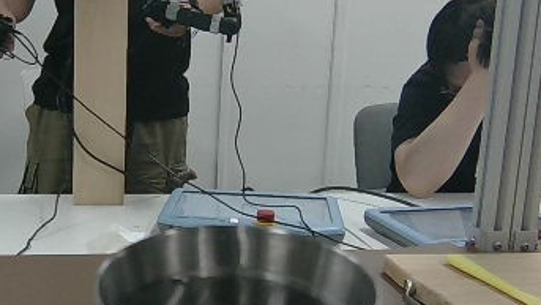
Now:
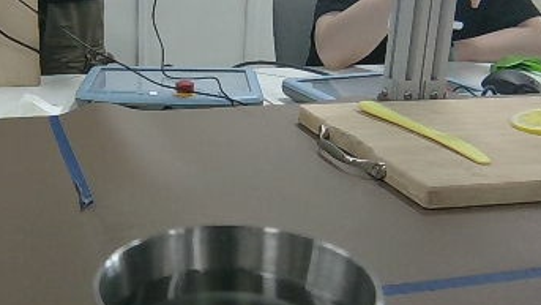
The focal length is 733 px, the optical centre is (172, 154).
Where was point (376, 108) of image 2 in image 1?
[464, 262]
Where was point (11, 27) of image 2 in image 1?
[99, 149]
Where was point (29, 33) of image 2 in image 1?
[115, 156]
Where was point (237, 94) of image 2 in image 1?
[318, 224]
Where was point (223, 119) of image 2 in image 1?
hidden
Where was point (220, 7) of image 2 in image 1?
[300, 122]
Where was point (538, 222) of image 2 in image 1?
out of view
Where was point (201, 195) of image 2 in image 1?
out of view
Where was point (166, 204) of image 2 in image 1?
out of view
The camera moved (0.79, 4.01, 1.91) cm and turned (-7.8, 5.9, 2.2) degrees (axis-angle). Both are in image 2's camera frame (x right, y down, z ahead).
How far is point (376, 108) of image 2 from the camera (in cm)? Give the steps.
Match in image 1: (464, 262)
Lens distortion: small
With the camera's turn undone = (464, 262) rotated by (7.8, -5.9, -2.2) degrees = (379, 150)
Parallax in y = 150 - 108 = 42 px
Pixels from centre = 150 - 154 = -4 px
Depth = (focal length * move down - pixels from centre * move ahead) / parallax = (733 * 4.01 - (-4) * 1.91) / 42 = (2939.33 - (-7.64)) / 42 = 2946.97 / 42 = 70.2 cm
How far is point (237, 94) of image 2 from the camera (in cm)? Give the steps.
Match in image 1: (318, 224)
Lens distortion: small
With the camera's turn undone = (318, 224) rotated by (7.8, -5.9, -2.2) degrees = (241, 120)
Parallax in y = 120 - 94 = 26 px
Pixels from centre = 120 - 154 = -34 px
Depth = (focal length * move down - pixels from centre * move ahead) / parallax = (733 * 4.01 - (-34) * 1.91) / 26 = (2939.33 - (-64.94)) / 26 = 3004.27 / 26 = 115.5 cm
